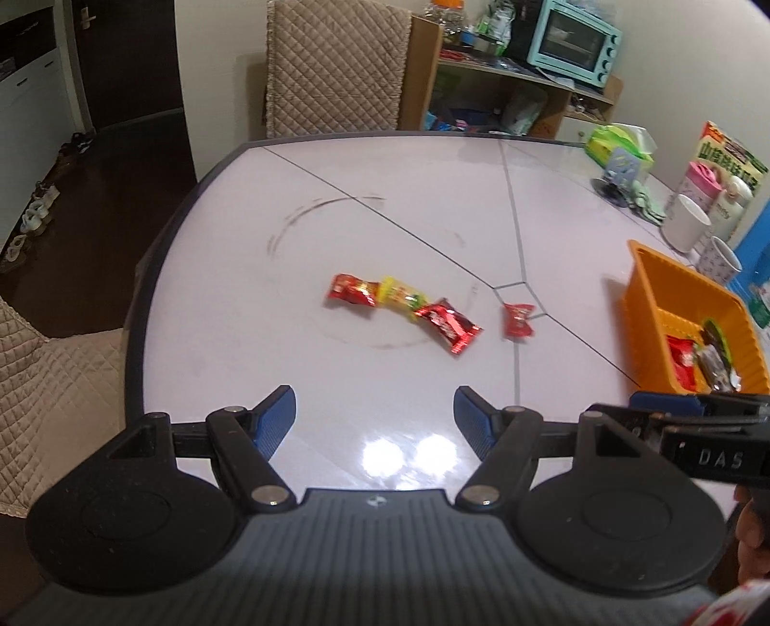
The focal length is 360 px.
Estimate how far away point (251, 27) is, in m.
0.901
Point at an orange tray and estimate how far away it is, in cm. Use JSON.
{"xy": [667, 298], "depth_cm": 37.3}
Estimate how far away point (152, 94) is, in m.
1.920
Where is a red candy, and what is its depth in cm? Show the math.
Location: (453, 324)
Opposite edges: (430, 304), (469, 343)
Size in pixels = √((469 − 430)² + (343 − 304)²) = 55 px
Real size ≈ 4.9 cm
Depth = focal length × real size / size in pixels = 360 × 4.9 / 55 = 32.1 cm
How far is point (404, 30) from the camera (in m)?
0.875
